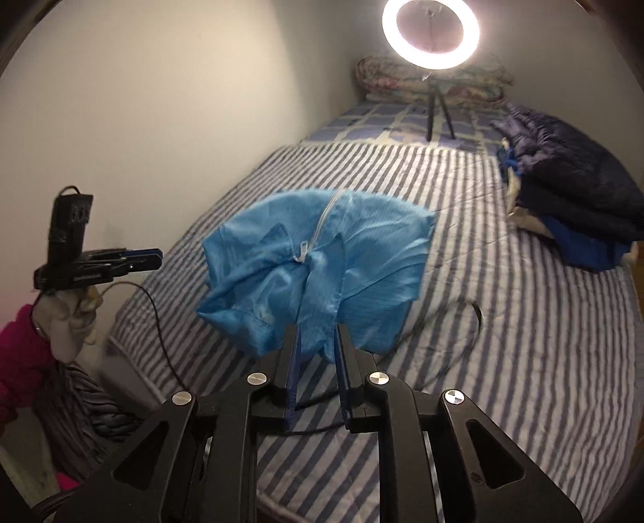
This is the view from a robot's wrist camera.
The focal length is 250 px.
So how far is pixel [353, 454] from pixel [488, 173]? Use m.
0.557 m
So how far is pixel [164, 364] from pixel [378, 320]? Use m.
0.313 m
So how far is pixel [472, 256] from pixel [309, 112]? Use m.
0.792 m
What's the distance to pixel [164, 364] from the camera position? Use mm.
300 mm
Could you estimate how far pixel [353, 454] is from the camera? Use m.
0.185 m
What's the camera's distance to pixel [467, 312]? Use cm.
24.7 cm
